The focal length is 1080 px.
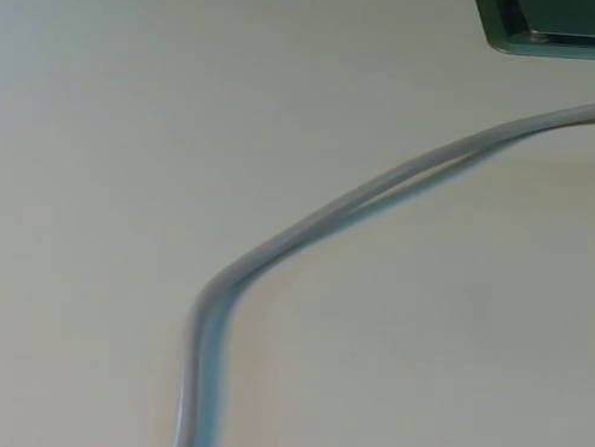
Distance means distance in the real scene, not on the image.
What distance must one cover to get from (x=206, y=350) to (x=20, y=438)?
0.193ft

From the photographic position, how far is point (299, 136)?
437 mm

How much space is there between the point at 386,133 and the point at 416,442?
0.562 feet

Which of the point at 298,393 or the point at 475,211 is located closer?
the point at 298,393

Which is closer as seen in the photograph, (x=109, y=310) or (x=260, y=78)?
(x=109, y=310)

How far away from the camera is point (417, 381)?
0.321 m

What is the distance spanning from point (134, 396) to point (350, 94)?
0.200 metres

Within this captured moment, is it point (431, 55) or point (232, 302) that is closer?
point (232, 302)

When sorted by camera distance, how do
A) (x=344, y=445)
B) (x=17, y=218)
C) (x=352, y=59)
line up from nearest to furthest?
(x=344, y=445) → (x=17, y=218) → (x=352, y=59)

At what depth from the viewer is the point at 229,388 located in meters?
0.315

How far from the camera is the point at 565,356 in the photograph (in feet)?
1.091

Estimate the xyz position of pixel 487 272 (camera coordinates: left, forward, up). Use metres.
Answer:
(-0.065, 0.367, -0.017)

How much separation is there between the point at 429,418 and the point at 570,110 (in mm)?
199

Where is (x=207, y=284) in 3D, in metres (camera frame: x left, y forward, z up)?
(0.029, 0.354, -0.020)

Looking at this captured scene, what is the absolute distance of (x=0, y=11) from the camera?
516 millimetres

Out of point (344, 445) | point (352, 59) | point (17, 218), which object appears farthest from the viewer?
point (352, 59)

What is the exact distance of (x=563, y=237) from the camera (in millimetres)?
386

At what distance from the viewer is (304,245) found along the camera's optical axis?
0.375 metres

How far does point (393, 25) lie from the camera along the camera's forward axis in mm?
530

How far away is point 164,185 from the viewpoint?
40.2cm

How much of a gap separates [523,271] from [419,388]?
7.3 cm

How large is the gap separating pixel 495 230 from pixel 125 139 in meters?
0.147

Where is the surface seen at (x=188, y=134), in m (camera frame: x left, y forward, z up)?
(0.043, 0.432, 0.035)
